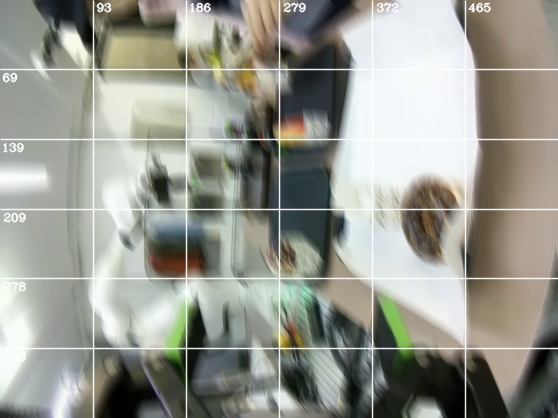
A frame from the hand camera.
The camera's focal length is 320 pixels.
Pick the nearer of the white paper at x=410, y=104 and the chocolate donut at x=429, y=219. the chocolate donut
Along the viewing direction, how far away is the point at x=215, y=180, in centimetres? roughly 475.3 cm
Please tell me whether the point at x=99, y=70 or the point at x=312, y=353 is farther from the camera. the point at x=99, y=70
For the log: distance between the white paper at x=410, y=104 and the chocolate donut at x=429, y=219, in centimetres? roughly 16.0 cm
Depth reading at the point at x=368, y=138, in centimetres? roughly 45.4 cm
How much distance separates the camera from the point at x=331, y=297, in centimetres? roughly 59.5 cm
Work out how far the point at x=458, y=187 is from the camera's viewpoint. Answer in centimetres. roughly 29.9 cm
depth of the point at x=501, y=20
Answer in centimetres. roughly 22.3 cm
